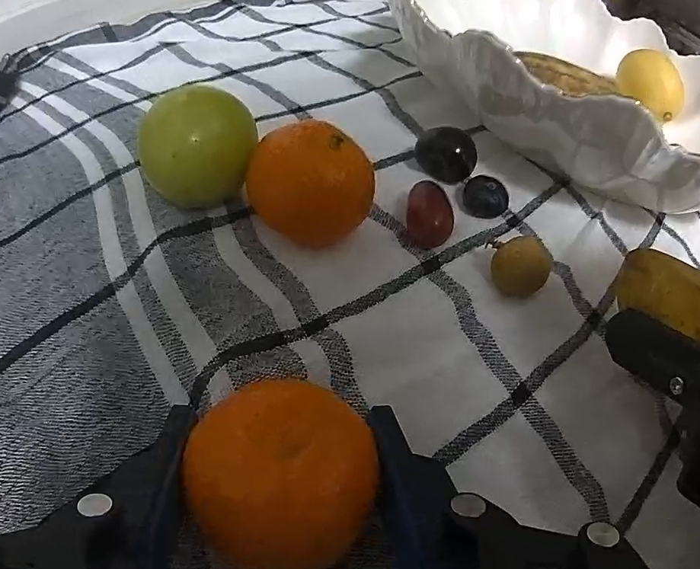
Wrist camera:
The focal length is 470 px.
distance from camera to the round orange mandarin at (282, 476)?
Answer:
3.3 inches.
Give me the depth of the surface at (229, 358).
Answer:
Maybe 5.6 inches.
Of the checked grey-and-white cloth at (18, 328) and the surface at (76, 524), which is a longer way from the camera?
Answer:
The checked grey-and-white cloth at (18, 328) is the farther one.
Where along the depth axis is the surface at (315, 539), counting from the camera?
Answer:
That's 3.2 inches.
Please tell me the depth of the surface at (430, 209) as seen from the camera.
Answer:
I'd say 7.0 inches.
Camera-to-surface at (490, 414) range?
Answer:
5.6 inches.
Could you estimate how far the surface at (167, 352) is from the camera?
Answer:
5.5 inches.
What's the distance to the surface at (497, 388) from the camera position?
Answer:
About 5.8 inches.
